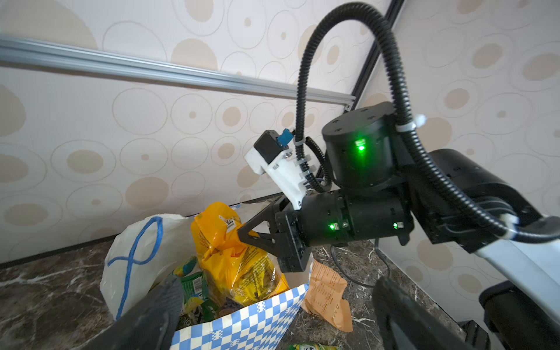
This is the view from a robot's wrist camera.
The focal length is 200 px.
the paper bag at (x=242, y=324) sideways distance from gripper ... left by 4.5 centimeters
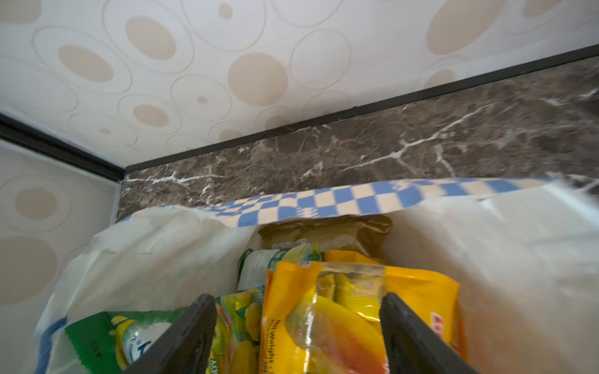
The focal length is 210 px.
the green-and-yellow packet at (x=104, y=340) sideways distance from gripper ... left by 11.6 centimeters
